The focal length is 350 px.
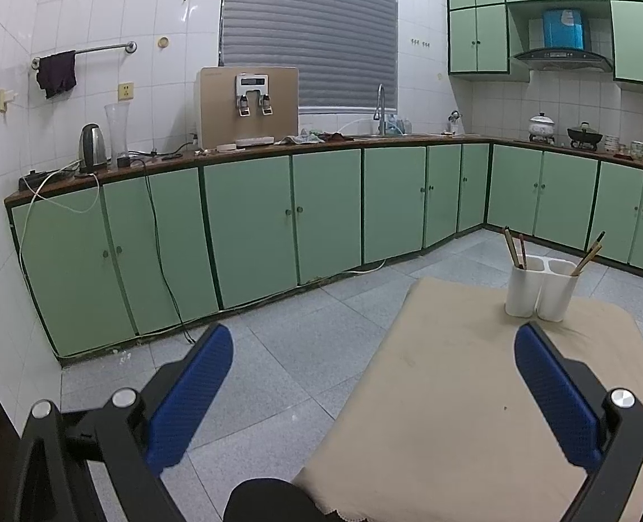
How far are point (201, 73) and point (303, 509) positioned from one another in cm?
168.7

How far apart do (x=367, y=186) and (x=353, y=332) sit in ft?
2.724

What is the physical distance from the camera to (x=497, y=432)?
1.340 feet

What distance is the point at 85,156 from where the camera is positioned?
1301 millimetres

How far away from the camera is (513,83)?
99.59 inches

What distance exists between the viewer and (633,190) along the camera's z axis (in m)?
1.551

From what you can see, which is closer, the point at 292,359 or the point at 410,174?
the point at 292,359

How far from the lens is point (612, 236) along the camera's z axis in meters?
1.781

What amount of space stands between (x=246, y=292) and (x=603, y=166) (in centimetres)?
240.9

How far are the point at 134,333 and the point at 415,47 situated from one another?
284.2cm

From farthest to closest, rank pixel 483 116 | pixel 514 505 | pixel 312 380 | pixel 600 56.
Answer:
pixel 483 116
pixel 600 56
pixel 312 380
pixel 514 505

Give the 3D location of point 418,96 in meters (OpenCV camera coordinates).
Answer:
(0.792, -1.385, 2.588)

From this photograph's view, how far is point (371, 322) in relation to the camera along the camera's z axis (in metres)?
1.603

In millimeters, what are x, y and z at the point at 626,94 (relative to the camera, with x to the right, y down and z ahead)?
(2363, -1293, 1668)

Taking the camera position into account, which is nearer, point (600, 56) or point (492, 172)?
point (600, 56)

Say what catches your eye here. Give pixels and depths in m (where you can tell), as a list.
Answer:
- white two-compartment utensil holder (533, 287): 0.618 m
- kettle (92, 148): 1.302 m
- beige cloth (485, 425): 0.424 m
- water dispenser (247, 107)

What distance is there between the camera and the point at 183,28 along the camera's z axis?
150.2 centimetres

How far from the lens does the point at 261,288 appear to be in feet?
5.685
